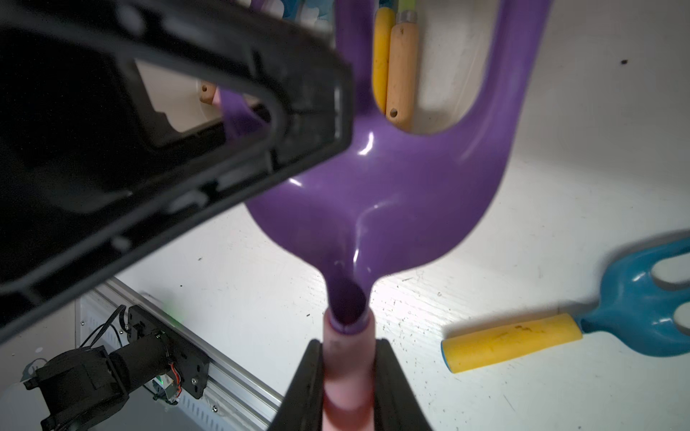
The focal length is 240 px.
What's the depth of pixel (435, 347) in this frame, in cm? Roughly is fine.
24 centimetres or so.
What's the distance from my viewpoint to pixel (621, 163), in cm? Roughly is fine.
Somewhere near 17 centimetres.
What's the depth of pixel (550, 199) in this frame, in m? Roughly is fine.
It's roughly 0.19 metres from the lens.
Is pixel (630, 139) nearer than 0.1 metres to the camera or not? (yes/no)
no
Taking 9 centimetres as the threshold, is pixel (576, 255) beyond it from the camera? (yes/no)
yes
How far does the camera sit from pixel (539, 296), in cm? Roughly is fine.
20 centimetres from the camera.
